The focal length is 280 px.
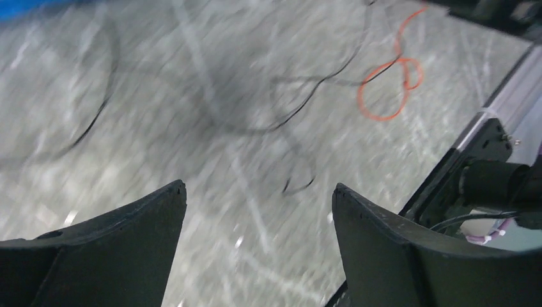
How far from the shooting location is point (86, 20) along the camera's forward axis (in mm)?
211

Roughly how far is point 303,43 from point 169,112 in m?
0.150

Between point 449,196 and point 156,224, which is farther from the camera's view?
point 449,196

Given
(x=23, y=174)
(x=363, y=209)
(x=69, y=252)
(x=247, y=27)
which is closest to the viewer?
(x=69, y=252)

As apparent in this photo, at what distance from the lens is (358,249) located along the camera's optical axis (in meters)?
0.104

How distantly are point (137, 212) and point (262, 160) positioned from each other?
180 mm

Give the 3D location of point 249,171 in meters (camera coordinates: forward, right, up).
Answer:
(0.268, -0.020, -0.016)

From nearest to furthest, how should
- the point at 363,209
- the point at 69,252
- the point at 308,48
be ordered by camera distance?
the point at 69,252 → the point at 363,209 → the point at 308,48

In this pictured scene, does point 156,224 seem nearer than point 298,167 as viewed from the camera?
Yes

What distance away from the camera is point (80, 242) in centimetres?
6.9

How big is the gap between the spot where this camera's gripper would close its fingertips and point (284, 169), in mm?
135

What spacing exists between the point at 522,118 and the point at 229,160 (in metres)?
0.468

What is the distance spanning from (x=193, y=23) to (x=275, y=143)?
131mm

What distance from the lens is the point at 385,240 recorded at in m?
0.080

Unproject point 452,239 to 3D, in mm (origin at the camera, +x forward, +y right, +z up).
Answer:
(77, 51, -24)

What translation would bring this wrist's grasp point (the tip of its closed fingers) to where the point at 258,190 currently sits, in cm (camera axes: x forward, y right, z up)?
(12.4, -0.6, -1.7)

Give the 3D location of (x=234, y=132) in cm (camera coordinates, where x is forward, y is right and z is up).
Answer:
(26.0, -3.3, 2.1)

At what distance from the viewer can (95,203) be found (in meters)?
0.222

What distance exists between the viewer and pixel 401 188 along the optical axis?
0.344 meters

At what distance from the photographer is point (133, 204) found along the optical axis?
0.347ft

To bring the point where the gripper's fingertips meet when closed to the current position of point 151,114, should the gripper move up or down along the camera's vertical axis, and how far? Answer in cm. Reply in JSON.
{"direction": "up", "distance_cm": 5.2}

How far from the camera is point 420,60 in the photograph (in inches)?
13.46

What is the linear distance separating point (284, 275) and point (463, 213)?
26.8 cm

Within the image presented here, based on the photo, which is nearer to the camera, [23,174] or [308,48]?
[23,174]

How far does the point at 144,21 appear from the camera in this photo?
22.6cm

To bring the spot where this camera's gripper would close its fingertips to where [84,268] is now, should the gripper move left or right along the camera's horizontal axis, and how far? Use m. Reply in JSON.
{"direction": "left", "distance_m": 0.040}

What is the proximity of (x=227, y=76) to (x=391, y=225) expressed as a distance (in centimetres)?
20.7
